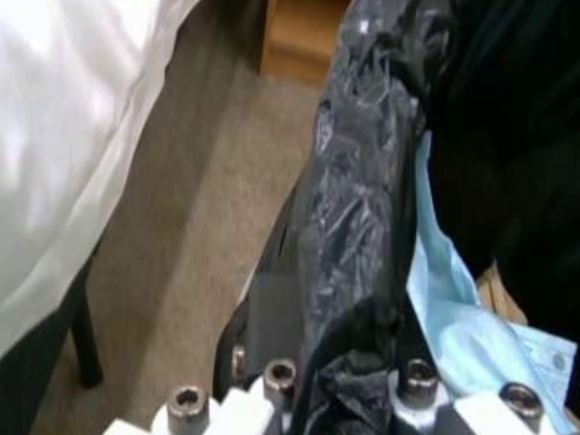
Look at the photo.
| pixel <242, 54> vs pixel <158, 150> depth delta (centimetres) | 20 |
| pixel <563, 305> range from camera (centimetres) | 24 |
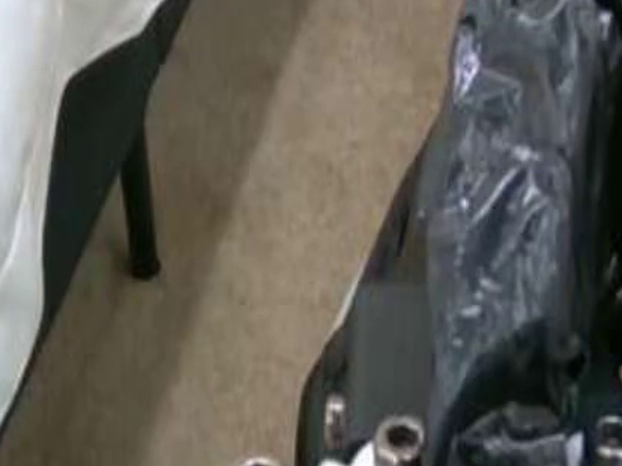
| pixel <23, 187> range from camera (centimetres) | 25 |
